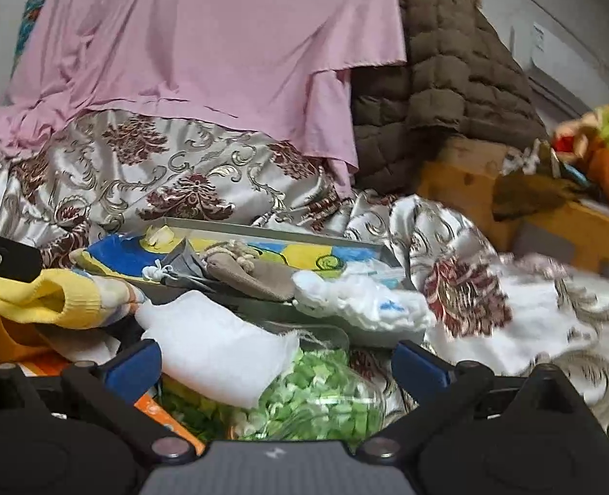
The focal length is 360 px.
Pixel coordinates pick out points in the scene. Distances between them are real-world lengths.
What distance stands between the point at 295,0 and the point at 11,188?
1056 millimetres

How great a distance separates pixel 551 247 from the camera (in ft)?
1.52

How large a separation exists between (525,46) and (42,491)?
1.91 metres

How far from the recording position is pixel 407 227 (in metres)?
0.64

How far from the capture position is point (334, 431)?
0.614ft

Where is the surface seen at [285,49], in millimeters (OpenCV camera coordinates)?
(-51, -654, 1062)

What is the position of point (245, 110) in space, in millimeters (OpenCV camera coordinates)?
(-174, -418, 1032)

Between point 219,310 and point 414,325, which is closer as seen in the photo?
point 219,310

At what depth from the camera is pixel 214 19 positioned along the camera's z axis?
0.97 m

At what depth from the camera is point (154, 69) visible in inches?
38.29

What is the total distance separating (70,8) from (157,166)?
84.2cm

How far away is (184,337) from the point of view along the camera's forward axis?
194 millimetres

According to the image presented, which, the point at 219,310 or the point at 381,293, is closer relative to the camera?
the point at 219,310

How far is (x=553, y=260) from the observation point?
0.43m

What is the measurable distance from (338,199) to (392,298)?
1.842 ft

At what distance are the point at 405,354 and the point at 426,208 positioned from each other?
0.53 metres

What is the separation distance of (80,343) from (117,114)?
752mm

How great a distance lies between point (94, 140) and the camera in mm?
673

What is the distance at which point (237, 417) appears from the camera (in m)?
0.18

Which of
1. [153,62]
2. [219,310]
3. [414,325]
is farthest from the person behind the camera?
[153,62]

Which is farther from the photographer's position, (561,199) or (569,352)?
(561,199)

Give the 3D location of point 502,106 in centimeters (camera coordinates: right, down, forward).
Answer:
(53.1, -37.3, 80.1)

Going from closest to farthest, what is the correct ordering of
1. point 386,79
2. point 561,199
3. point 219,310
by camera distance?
point 219,310 → point 561,199 → point 386,79
